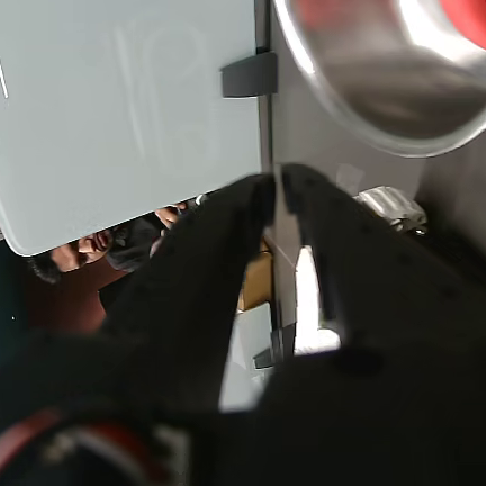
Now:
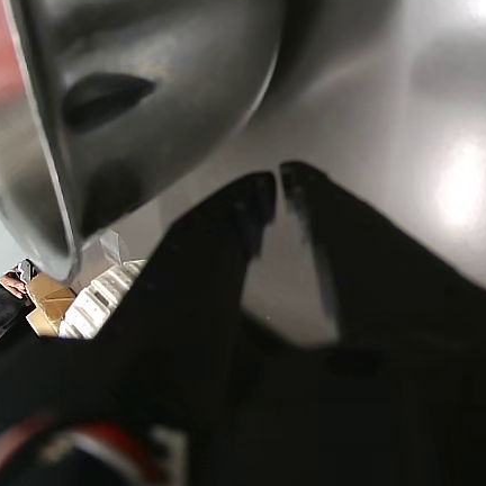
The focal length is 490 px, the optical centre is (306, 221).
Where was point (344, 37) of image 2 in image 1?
out of view
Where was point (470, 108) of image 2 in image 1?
out of view
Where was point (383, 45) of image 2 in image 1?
out of view
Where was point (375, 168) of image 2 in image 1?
out of view
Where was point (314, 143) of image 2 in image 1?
out of view
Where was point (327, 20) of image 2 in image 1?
out of view
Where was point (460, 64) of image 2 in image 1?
out of view
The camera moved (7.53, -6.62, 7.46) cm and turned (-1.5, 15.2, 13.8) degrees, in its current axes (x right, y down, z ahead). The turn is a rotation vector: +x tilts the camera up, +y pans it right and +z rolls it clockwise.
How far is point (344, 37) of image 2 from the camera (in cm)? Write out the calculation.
Same point in image 1: out of view, so can't triangulate
Estimated depth ≈ 15.4 cm
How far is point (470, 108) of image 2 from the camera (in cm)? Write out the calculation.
Same point in image 1: out of view, so can't triangulate
Estimated depth ≈ 14.1 cm
